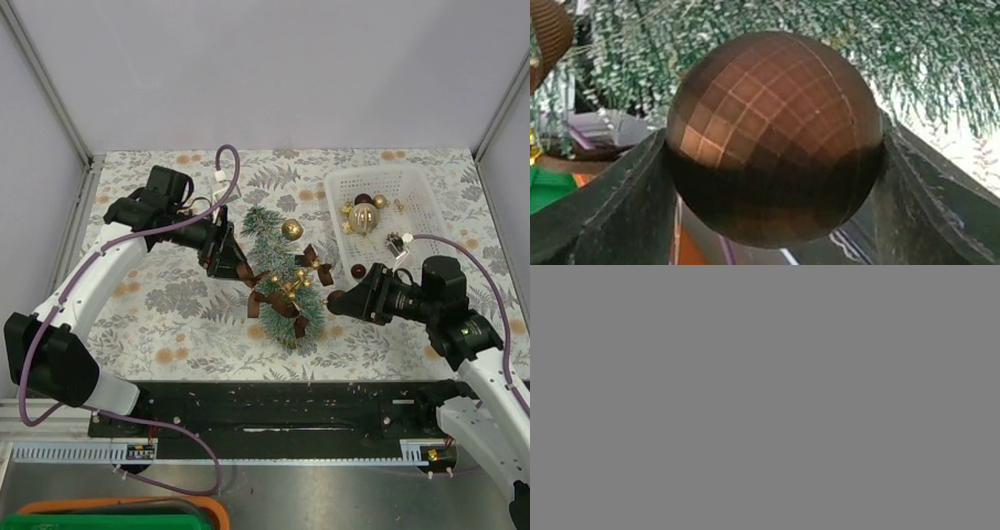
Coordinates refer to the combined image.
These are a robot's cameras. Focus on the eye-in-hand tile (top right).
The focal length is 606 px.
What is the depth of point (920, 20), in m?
0.211
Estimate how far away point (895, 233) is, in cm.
10.4
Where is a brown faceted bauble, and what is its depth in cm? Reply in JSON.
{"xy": [772, 136], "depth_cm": 12.0}
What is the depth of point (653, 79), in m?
0.195
